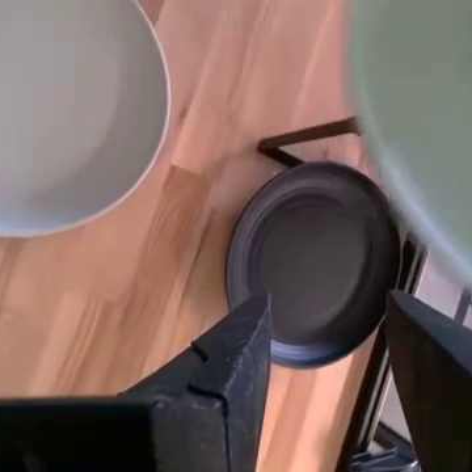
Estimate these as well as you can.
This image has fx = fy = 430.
| the off-white plate at pixel (17, 84) fingertip range | 28.9cm |
| remaining end effector advance to the round dark plate at pixel (315, 248) | 29.3cm |
